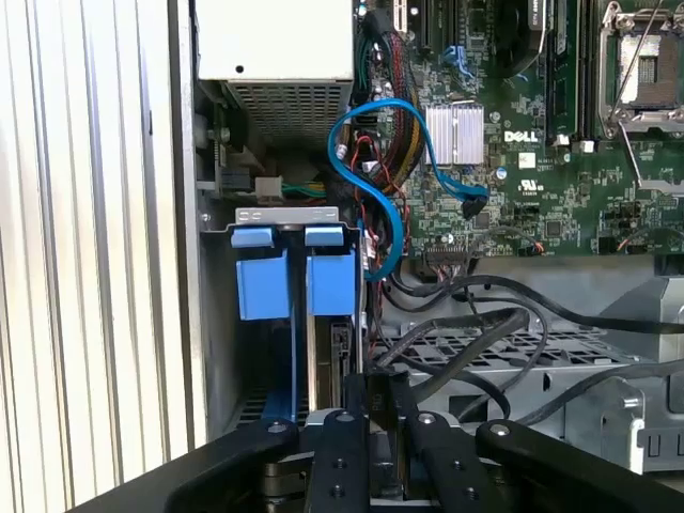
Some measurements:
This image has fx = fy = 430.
What is the true 3D distance from the spot at pixel (x=121, y=177) to the spot at pixel (x=200, y=262)? Round it.
=> 20 cm
Which of the spot at pixel (x=292, y=170) and the disk at (x=329, y=283) is at the greater distance from the camera?
=> the spot at pixel (x=292, y=170)
Say how far the motherboard at (x=556, y=160) is from the disk at (x=329, y=283). Round it.
=> 24 cm
Find the distance between the motherboard at (x=556, y=160) and the camera. Round it.
=> 33 cm
